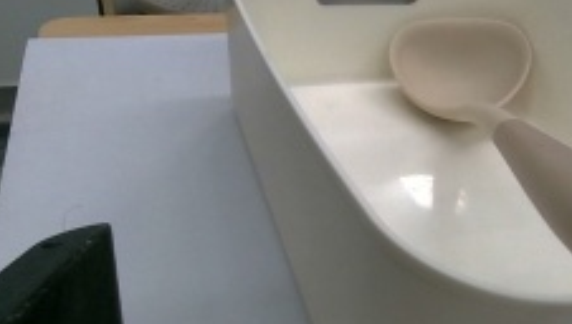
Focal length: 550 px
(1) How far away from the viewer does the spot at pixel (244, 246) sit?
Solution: Maybe 0.246 meters.
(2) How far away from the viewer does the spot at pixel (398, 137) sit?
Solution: Maybe 0.326 meters.
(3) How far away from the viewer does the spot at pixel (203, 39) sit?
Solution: Maybe 0.425 meters.
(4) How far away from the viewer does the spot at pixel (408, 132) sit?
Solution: Maybe 0.332 meters.
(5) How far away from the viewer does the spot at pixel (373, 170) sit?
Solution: Maybe 0.298 meters.
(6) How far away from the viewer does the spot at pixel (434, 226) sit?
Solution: Maybe 0.265 meters.
